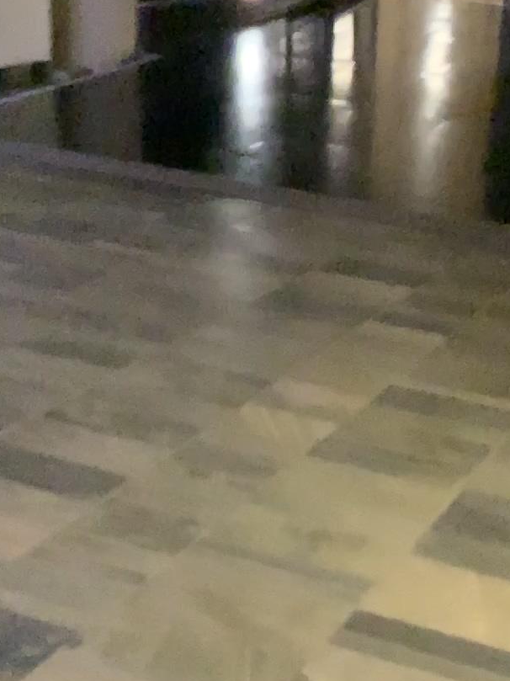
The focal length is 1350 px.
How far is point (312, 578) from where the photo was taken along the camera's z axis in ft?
9.98

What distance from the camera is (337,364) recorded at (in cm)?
442

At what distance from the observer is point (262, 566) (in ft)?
10.1

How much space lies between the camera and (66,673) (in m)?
2.61

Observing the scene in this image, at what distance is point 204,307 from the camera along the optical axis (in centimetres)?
494

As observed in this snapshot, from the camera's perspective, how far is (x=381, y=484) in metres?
3.56
